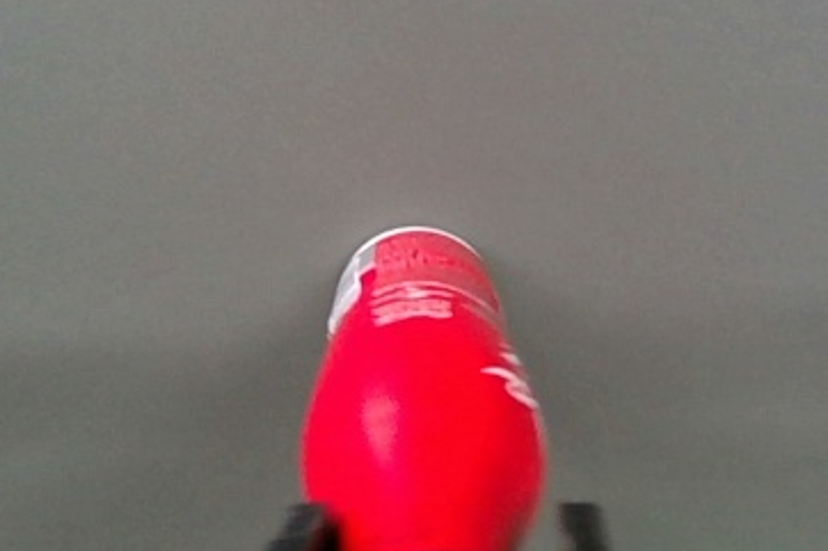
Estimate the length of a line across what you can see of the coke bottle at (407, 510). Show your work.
Real size ≈ 3.6 cm
Edges: (325, 510), (536, 510)
Apparent size = 536 - 325 = 211 px
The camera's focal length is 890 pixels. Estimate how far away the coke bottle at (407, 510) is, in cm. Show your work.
Depth = focal length * real size / apparent size = 890 * 3.6 / 211 = 15.2 cm
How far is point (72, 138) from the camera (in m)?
0.272
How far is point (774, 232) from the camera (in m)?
0.301
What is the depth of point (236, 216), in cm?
28.3
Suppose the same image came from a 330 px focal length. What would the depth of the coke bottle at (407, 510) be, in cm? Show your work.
Depth = focal length * real size / apparent size = 330 * 3.6 / 211 = 5.6 cm
